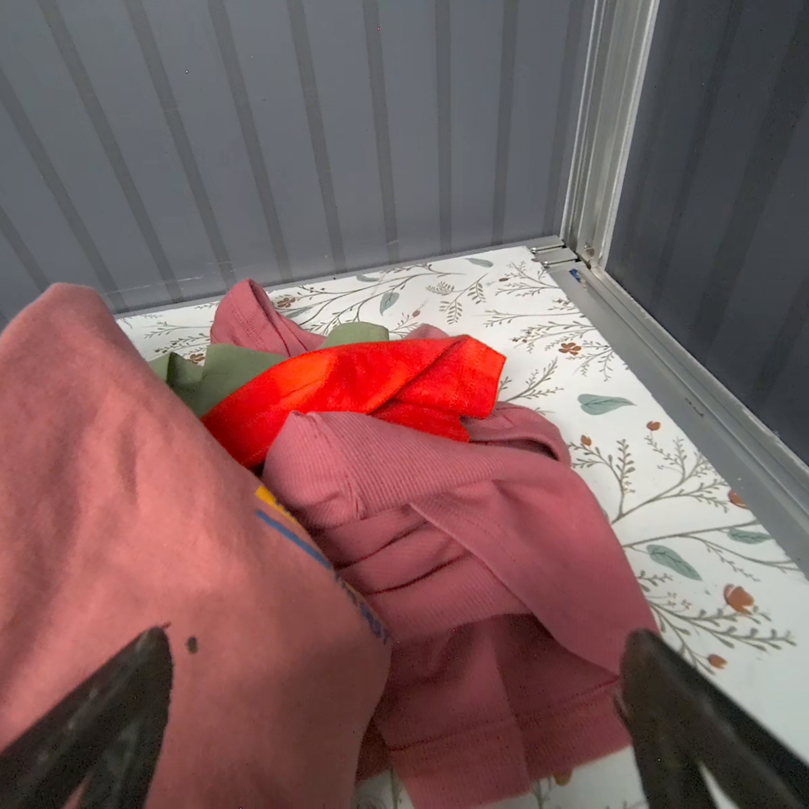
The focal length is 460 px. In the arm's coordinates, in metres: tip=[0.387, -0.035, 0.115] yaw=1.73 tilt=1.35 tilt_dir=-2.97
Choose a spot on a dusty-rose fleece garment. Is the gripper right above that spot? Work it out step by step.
Dusty-rose fleece garment: pixel (14, 512)
Spot straight below the gripper: (415, 775)
Offset right in the picture ≈ -0.098 m
Offset up in the picture ≈ 0.033 m
Picture right, in the arm's axes = (cos(yaw), sin(yaw)) = (cos(1.73), sin(1.73)) = (-0.159, 0.987)
Picture up, in the arm's axes = (-sin(yaw), cos(yaw)) = (-0.987, -0.159)
Move = offset right × picture right + offset up × picture up = -0.098 × (-0.159, 0.987) + 0.033 × (-0.987, -0.159) = (-0.017, -0.102) m
Goal = tip + move = (0.387, -0.035) + (-0.017, -0.102) = (0.370, -0.137) m
Distance to move = √((-0.017)² + (-0.102)²) = 0.103 m
Lined up (within 0.02 m)? 0.103 ≥ 0.02, so no
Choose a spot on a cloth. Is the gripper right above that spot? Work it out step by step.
Cloth: pixel (423, 380)
Spot straight below the gripper: (415, 775)
Offset right in the picture ≈ 0.011 m
Offset up in the picture ≈ 0.132 m
Picture right, in the arm's axes = (cos(yaw), sin(yaw)) = (cos(1.73), sin(1.73)) = (-0.159, 0.987)
Picture up, in the arm's axes = (-sin(yaw), cos(yaw)) = (-0.987, -0.159)
Move = offset right × picture right + offset up × picture up = 0.011 × (-0.159, 0.987) + 0.132 × (-0.987, -0.159) = (-0.132, -0.010) m
Goal = tip + move = (0.387, -0.035) + (-0.132, -0.010) = (0.255, -0.045) m
Distance to move = √((-0.132)² + (-0.010)²) = 0.132 m
Lined up (within 0.02 m)? 0.132 ≥ 0.02, so no
